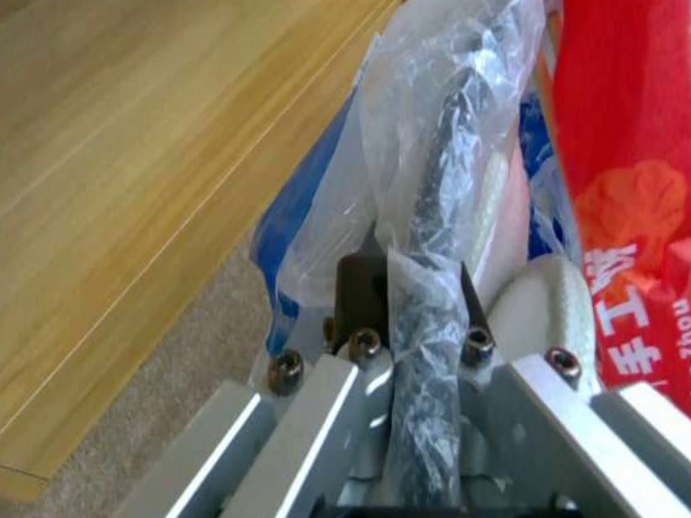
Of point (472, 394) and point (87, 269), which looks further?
point (87, 269)

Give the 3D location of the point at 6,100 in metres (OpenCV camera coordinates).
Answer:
(-0.321, -0.113, 0.381)

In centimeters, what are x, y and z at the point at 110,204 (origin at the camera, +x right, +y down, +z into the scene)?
(-20.5, -3.6, 35.0)

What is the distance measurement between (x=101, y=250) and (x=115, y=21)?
22.8 centimetres

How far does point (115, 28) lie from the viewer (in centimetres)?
43.7

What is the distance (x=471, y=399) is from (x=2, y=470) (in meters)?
0.35

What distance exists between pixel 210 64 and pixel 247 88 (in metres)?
0.05

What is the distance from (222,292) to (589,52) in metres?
0.37

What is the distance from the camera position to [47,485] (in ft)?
1.10

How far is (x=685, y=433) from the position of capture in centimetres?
6.9

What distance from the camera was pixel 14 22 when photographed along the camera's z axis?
42.1cm

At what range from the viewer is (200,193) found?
0.36 metres

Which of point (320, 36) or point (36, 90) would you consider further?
point (320, 36)

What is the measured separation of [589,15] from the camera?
0.12 meters

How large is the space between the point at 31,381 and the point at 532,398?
1.104 feet

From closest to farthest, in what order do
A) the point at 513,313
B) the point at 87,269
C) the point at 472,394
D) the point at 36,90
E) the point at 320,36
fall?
the point at 472,394
the point at 513,313
the point at 87,269
the point at 36,90
the point at 320,36

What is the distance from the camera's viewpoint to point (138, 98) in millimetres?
400

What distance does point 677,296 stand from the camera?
12.6cm

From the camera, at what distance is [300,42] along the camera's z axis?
0.46 meters

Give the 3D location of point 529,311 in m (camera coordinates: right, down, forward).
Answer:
(0.061, 0.013, 0.131)

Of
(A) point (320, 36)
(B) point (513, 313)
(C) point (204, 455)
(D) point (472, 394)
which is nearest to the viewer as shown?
(C) point (204, 455)

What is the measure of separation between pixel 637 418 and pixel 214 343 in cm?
37.0
